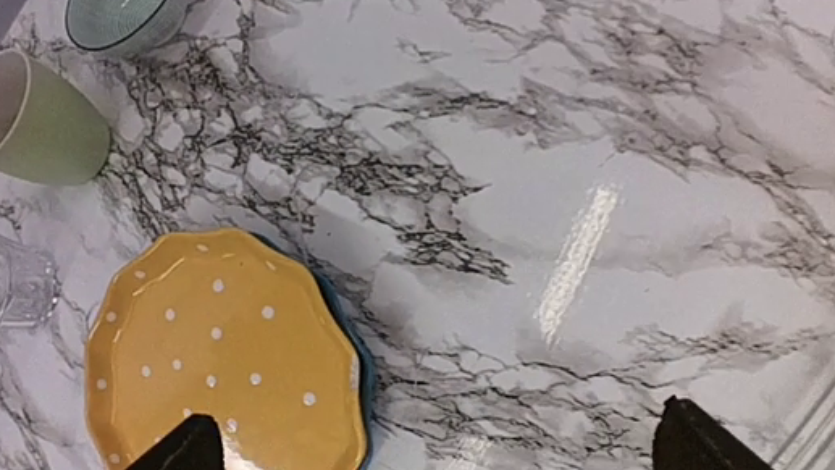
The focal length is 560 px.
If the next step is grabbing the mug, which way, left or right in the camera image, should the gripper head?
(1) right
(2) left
2
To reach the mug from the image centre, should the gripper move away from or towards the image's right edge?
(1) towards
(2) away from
2
